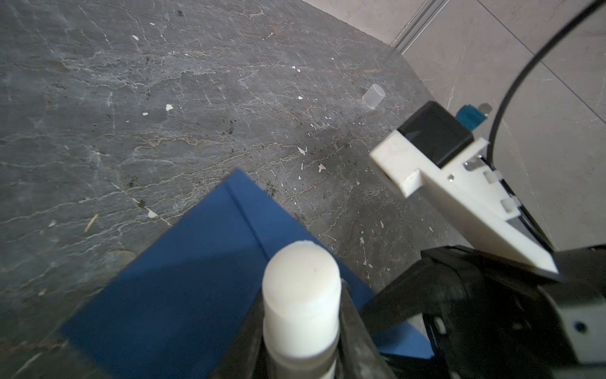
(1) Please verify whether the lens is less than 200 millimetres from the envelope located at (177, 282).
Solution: Yep.
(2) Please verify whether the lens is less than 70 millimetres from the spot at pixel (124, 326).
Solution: Nope.
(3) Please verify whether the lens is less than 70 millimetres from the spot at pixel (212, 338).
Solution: Nope.
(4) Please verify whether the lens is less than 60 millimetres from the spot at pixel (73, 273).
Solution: Nope.
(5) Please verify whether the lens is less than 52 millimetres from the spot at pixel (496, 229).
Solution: Nope.
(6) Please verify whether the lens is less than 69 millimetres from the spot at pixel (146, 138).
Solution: Nope.
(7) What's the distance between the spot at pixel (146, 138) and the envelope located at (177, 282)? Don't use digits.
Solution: Eighty-seven millimetres.
